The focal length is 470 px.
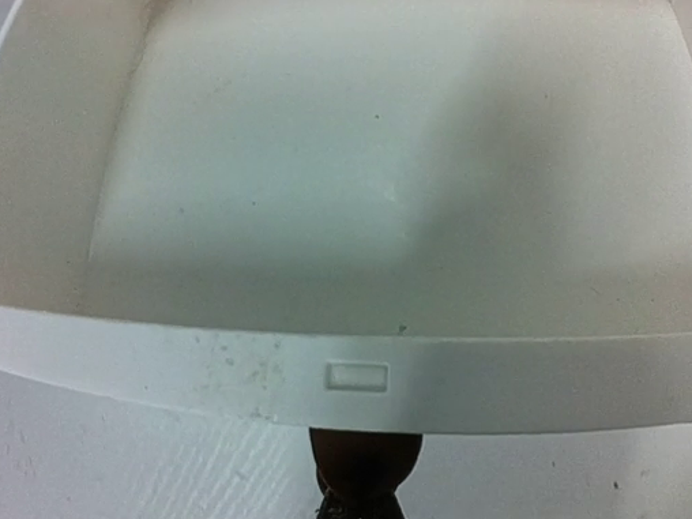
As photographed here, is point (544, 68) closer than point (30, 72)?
No

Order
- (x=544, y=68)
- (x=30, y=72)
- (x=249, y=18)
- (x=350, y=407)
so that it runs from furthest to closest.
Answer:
(x=249, y=18) → (x=544, y=68) → (x=30, y=72) → (x=350, y=407)

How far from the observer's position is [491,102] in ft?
0.48

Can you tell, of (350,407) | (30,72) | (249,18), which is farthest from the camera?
(249,18)

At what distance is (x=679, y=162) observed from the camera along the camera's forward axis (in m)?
0.13

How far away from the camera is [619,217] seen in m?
0.13

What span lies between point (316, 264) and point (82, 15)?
128 millimetres

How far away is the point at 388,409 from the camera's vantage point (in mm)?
72

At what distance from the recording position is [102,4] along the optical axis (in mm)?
148

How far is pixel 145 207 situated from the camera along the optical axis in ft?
0.53

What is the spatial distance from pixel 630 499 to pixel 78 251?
20.5 centimetres

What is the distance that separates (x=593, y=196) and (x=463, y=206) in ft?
0.14

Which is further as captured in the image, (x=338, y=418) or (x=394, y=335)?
(x=394, y=335)

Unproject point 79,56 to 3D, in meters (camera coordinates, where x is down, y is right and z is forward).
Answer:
(-0.075, -0.098, 0.142)

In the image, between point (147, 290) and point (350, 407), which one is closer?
point (350, 407)

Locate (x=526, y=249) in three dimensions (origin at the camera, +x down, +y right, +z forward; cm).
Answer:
(-0.3, 5.5, 13.6)

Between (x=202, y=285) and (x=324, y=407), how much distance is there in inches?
3.61

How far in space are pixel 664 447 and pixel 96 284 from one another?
20.3 cm

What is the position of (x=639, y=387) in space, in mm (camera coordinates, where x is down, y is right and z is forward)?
(21, 48, 65)

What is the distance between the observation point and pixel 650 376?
6.5 centimetres

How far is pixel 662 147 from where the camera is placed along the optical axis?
0.438ft

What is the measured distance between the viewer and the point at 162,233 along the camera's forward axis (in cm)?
15.8

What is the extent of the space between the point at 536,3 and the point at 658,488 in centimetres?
17.8
